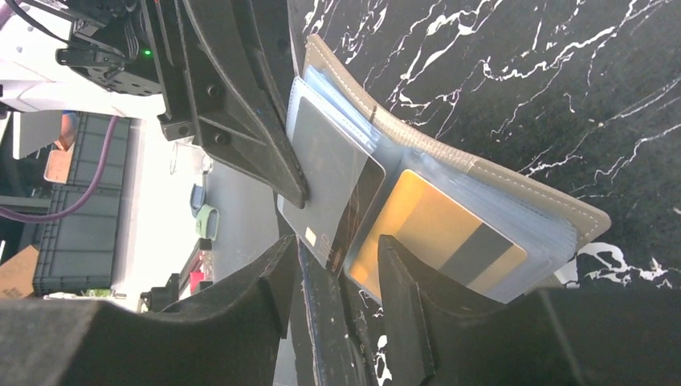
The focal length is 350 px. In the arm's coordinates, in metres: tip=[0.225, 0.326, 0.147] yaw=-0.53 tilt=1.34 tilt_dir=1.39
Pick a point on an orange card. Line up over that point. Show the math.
Orange card: pixel (426, 232)
Spot straight below the gripper: (358, 241)
Error right in the image ~ 0.034 m
Error up in the image ~ -0.001 m
Image right, in the arm's axes = (cos(yaw), sin(yaw)) = (cos(-0.53), sin(-0.53)) = (0.863, -0.506)
Image up, in the arm's axes = (-sin(yaw), cos(yaw)) = (0.506, 0.863)
Move = error right * image right + error up * image up = 0.034 * (0.863, -0.506) + (-0.001) * (0.506, 0.863) = (0.029, -0.018) m
New position = tip + move = (0.225, 0.326) + (0.029, -0.018) = (0.254, 0.308) m
Distance to move = sqrt(0.029**2 + (-0.018)**2) = 0.034 m
Lined up to begin with (within 0.02 m)? 0.034 >= 0.02, so no
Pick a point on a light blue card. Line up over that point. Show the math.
Light blue card: pixel (329, 181)
Spot straight below the gripper: (358, 241)
Error right in the image ~ 0.000 m
Error up in the image ~ 0.026 m
Image right, in the arm's axes = (cos(yaw), sin(yaw)) = (cos(-0.53), sin(-0.53)) = (0.863, -0.506)
Image up, in the arm's axes = (-sin(yaw), cos(yaw)) = (0.506, 0.863)
Move = error right * image right + error up * image up = 0.000 * (0.863, -0.506) + 0.026 * (0.506, 0.863) = (0.013, 0.022) m
New position = tip + move = (0.225, 0.326) + (0.013, 0.022) = (0.238, 0.348) m
Distance to move = sqrt(0.013**2 + 0.022**2) = 0.026 m
Lined up to begin with (within 0.02 m)? 0.026 >= 0.02, so no
